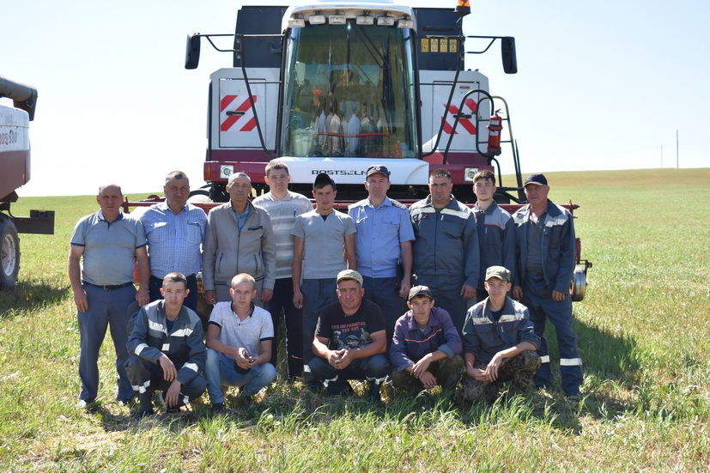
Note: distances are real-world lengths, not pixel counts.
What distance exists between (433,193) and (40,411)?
347 centimetres

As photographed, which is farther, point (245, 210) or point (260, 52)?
point (260, 52)

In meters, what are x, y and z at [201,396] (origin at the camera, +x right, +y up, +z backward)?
(-1.21, -1.26, -5.99)

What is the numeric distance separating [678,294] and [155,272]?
8385 mm

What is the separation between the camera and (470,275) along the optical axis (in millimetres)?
6359

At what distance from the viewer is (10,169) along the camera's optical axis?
12.4 meters

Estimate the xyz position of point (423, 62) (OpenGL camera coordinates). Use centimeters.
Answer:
(99, 250, -1092)

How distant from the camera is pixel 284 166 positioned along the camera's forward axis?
648 cm

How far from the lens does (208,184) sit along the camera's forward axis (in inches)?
378

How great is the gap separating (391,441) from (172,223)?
2488 millimetres

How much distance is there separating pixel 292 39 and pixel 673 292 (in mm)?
7174

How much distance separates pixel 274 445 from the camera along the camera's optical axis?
192 inches

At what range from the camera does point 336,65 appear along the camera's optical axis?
330 inches

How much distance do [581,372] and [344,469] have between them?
8.49ft

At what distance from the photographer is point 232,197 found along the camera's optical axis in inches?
242

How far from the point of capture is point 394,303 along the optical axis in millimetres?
6430

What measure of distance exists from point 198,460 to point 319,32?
5.24 metres

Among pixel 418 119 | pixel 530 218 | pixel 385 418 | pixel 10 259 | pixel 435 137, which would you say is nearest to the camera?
pixel 385 418

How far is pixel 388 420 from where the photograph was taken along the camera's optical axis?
207 inches

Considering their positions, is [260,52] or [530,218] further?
[260,52]

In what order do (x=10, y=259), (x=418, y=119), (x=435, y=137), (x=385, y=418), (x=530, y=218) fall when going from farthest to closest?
(x=10, y=259)
(x=435, y=137)
(x=418, y=119)
(x=530, y=218)
(x=385, y=418)

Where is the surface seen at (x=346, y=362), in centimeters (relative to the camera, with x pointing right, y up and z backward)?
(-7, -97, -582)

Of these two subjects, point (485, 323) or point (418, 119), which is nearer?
point (485, 323)
